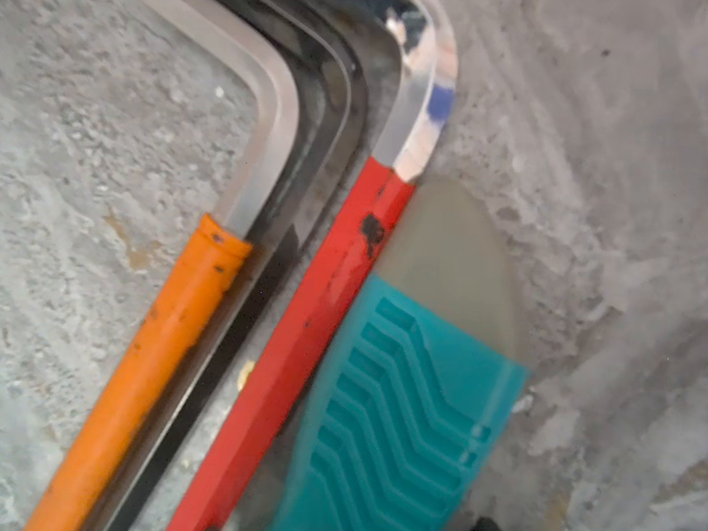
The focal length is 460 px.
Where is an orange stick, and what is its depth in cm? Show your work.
Location: (215, 253)
Edge pixels: (63, 460), (106, 485)
Size in the image = sqrt((106 - 63)^2 + (485 - 460)^2) = 50 px
Actual size ≈ 1.0 cm
Distance = focal length * actual size / size in the image = 460 * 1.0 / 50 = 9.2 cm
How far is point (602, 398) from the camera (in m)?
0.093
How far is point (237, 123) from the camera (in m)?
0.095
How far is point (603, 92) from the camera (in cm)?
8.7
